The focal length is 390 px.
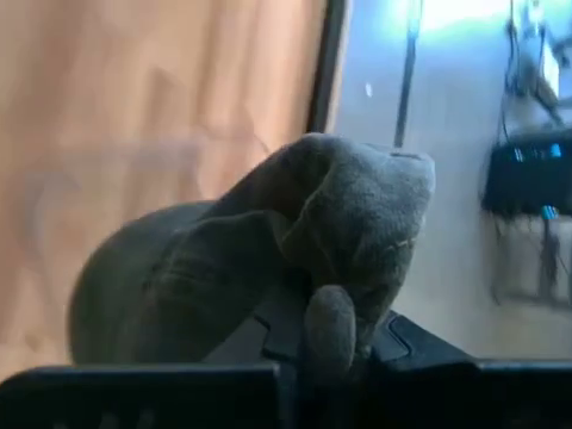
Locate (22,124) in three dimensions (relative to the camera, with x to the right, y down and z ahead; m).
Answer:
(-0.195, -0.067, 0.279)

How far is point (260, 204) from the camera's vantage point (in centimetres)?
11.1

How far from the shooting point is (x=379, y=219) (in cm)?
8.3

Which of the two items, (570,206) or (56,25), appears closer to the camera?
(56,25)

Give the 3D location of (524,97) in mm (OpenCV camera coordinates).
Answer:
(1933, -951, 3135)

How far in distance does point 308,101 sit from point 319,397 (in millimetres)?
427

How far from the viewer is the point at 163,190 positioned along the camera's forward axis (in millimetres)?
349

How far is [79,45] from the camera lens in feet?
0.995

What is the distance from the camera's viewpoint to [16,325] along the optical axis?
277mm

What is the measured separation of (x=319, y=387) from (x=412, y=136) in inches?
87.22

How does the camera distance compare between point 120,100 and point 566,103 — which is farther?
point 566,103

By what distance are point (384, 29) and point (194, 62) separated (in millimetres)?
1850

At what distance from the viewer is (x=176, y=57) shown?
1.168ft

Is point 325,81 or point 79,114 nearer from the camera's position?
point 79,114

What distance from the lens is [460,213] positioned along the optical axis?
2.501 meters

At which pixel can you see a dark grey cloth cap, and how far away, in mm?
[248, 262], 107 mm

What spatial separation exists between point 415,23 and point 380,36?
13.86 inches

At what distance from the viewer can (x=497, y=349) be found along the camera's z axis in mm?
2910
